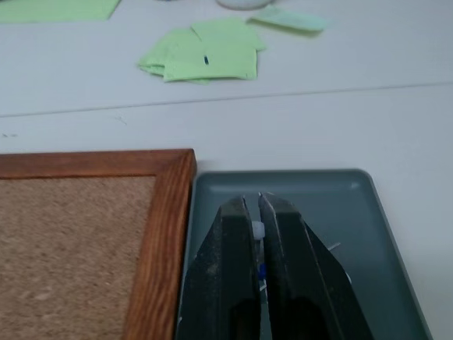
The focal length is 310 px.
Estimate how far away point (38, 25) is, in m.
0.353
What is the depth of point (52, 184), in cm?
17.0
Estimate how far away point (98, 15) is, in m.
0.362
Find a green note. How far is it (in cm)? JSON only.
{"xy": [270, 15], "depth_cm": 33.7}
